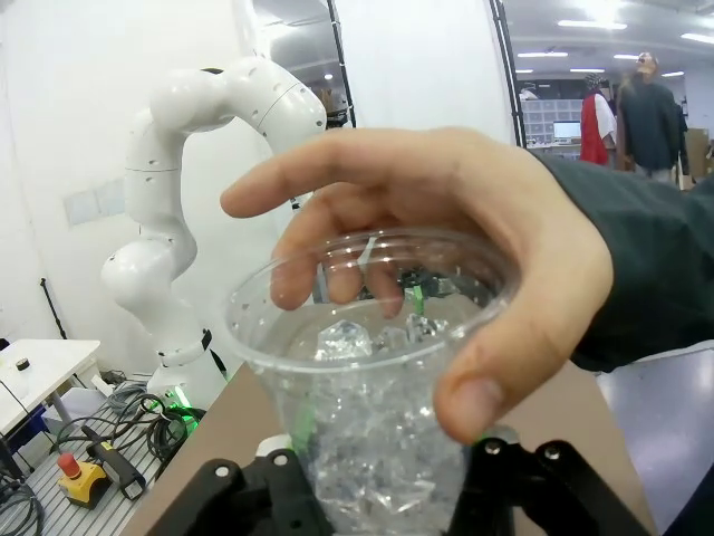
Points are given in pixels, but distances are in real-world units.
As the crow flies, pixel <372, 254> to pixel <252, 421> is 49cm.
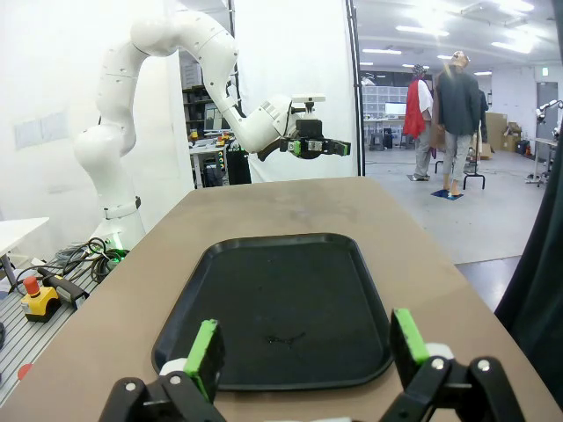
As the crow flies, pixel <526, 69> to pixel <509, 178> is 294cm.
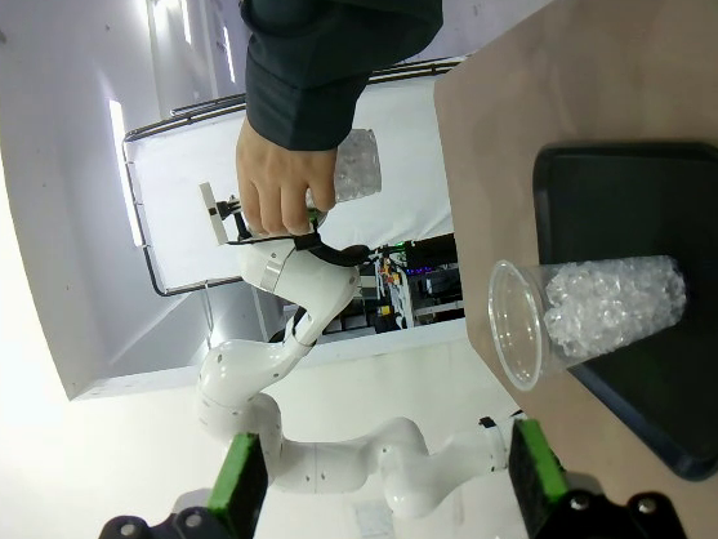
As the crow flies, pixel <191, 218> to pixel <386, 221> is 104cm.
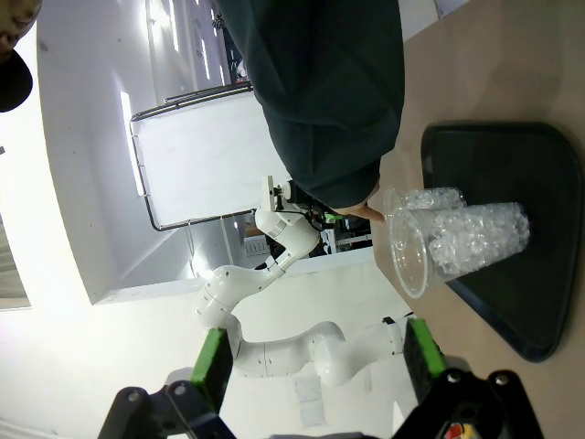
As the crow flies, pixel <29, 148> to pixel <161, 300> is 151cm.
